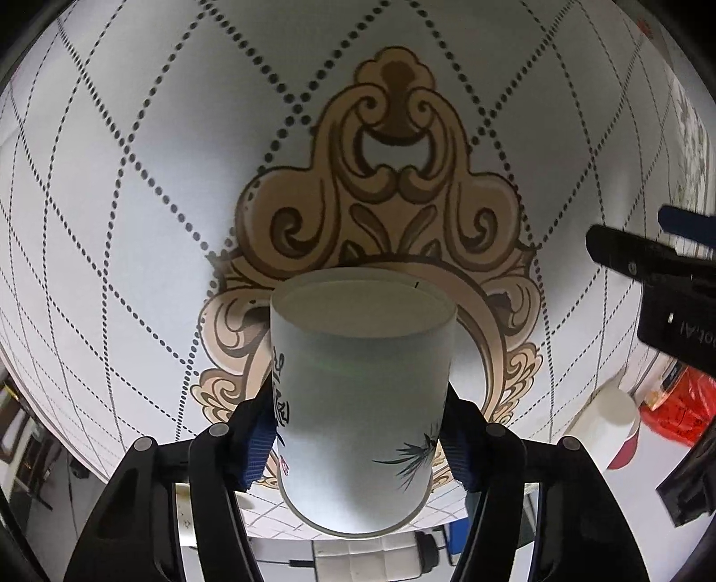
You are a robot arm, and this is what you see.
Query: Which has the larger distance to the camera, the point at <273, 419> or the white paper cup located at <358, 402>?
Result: The point at <273, 419>.
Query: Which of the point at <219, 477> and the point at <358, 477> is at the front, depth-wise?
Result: The point at <219, 477> is in front.
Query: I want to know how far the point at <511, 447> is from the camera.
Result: Maybe 2.5 inches.
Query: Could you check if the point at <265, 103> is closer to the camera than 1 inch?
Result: no
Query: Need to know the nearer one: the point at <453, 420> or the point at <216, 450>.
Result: It looks like the point at <216, 450> is nearer.
